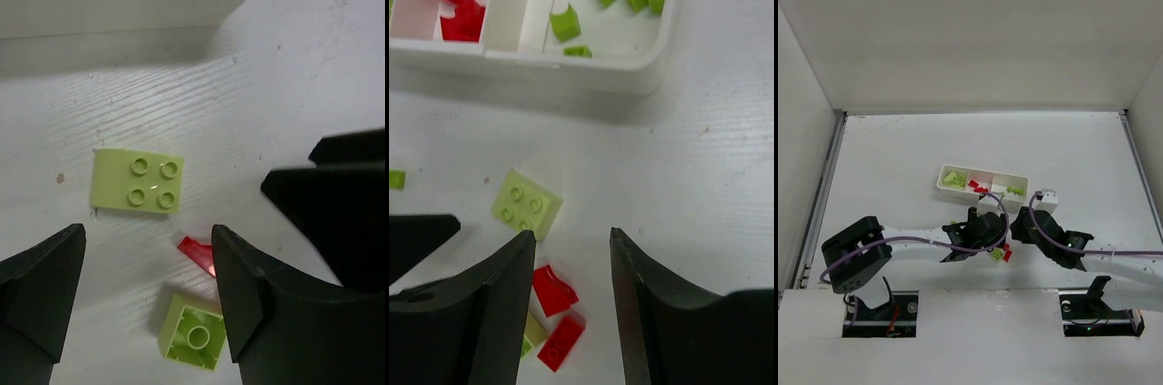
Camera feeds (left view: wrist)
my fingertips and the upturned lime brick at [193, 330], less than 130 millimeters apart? Yes
